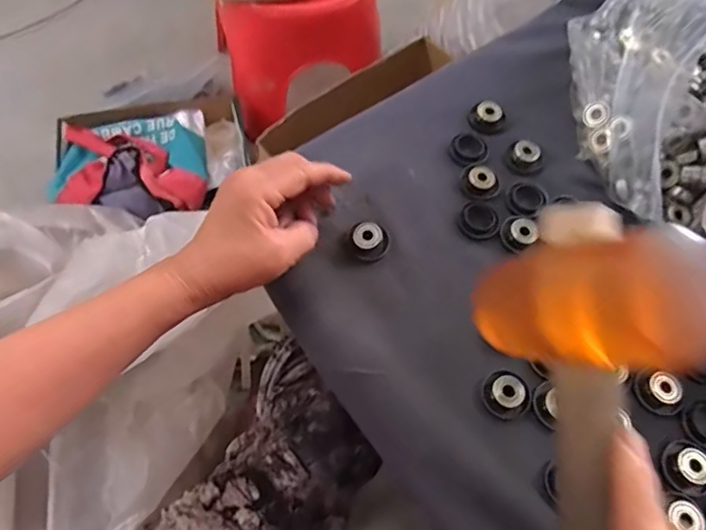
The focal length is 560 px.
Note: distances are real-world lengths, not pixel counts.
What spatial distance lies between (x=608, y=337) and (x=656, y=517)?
6.7 cm

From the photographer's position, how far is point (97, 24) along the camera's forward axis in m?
1.24

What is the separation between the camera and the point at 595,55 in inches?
18.91

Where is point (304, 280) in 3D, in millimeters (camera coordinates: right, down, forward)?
(-36, 11, 418)

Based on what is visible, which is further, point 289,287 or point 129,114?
point 129,114

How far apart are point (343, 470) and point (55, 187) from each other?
69.0cm

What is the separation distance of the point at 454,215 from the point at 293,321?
0.15 metres

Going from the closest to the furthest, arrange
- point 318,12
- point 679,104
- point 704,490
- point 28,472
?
point 704,490 < point 679,104 < point 28,472 < point 318,12

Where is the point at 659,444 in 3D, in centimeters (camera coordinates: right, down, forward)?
(20.5, 12.0, 37.8)

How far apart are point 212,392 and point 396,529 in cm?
34.3

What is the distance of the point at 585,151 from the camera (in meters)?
0.48

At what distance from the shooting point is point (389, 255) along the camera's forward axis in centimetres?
42.8

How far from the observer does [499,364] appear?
0.39 metres

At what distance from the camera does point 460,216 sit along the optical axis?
1.464 ft

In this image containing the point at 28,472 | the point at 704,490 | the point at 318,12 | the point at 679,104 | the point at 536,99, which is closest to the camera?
the point at 704,490

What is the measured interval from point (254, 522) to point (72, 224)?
0.46m

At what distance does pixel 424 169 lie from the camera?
477mm

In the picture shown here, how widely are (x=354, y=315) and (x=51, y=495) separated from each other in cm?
51.2

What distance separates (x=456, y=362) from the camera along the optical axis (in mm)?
394

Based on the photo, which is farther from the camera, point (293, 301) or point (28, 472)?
point (28, 472)

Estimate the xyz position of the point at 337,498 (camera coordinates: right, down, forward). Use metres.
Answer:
(-0.013, 0.192, 0.465)

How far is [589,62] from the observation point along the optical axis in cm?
48.6

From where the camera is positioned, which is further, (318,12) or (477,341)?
(318,12)
